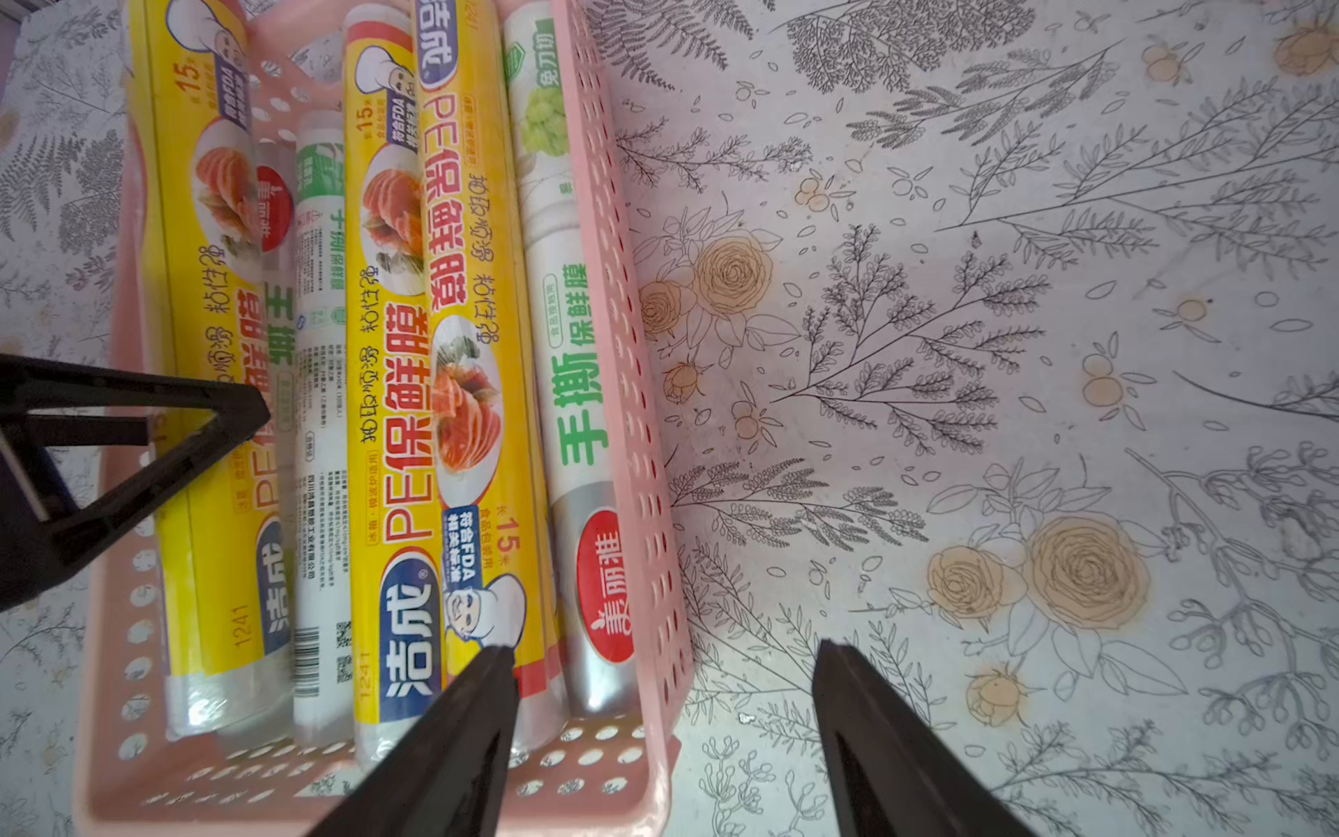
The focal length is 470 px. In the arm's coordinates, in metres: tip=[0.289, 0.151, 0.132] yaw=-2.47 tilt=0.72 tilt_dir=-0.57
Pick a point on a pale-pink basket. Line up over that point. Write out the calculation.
Pale-pink basket: pixel (150, 786)
Where the gripper would land: (736, 591)
Gap right in the image ≈ -0.242 m
Gap up in the image ≈ -0.077 m
Image right, in the arm's axes = (cos(yaw), sin(yaw)) = (cos(-2.47), sin(-2.47)) = (-0.783, -0.622)
Image up, in the arm's axes = (-sin(yaw), cos(yaw)) = (0.622, -0.783)
Move = gap right * image right + gap up * image up = -0.242 * (-0.783, -0.622) + (-0.077) * (0.622, -0.783) = (0.142, 0.211) m
Goal = tip + move = (0.289, 0.151) + (0.142, 0.211) = (0.431, 0.362) m
Distance to move = sqrt(0.142^2 + 0.211^2) = 0.254 m
Lined up to begin with (within 0.02 m)? 0.254 >= 0.02, so no
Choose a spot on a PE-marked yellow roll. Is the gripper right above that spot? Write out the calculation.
PE-marked yellow roll: pixel (499, 605)
Where the gripper would land: (736, 591)
Gap right in the image ≈ -0.073 m
Gap up in the image ≈ 0.001 m
Image right, in the arm's axes = (cos(yaw), sin(yaw)) = (cos(-2.47), sin(-2.47)) = (-0.783, -0.622)
Image up, in the arm's axes = (-sin(yaw), cos(yaw)) = (0.622, -0.783)
Move = gap right * image right + gap up * image up = -0.073 * (-0.783, -0.622) + 0.001 * (0.622, -0.783) = (0.058, 0.045) m
Goal = tip + move = (0.289, 0.151) + (0.058, 0.045) = (0.347, 0.196) m
Distance to move = sqrt(0.058^2 + 0.045^2) = 0.073 m
Lined up (within 0.02 m)? 0.073 >= 0.02, so no
